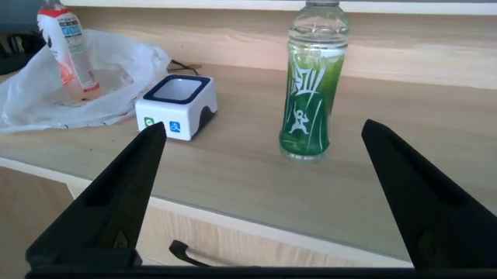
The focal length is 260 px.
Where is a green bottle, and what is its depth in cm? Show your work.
Location: (311, 101)
Edges: (287, 76), (338, 81)
Apparent size = sqrt((338 - 287)^2 + (81 - 76)^2) = 51 px
True size: about 5.6 cm
Distance from the camera = focal length * true size / apparent size = 260 * 5.6 / 51 = 28.5 cm
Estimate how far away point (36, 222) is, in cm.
106.5
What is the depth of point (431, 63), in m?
0.545
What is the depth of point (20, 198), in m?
0.996
